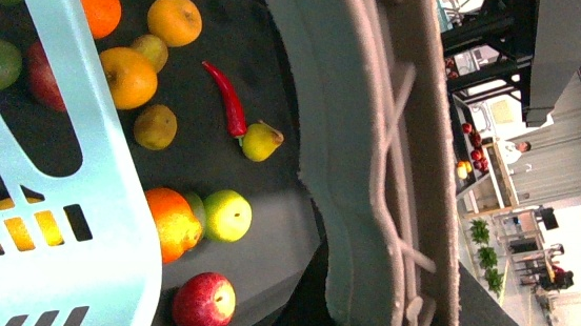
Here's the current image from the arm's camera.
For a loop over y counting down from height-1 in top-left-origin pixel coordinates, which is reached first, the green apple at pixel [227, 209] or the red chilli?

the green apple

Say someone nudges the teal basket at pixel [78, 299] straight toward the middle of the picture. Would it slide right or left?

right

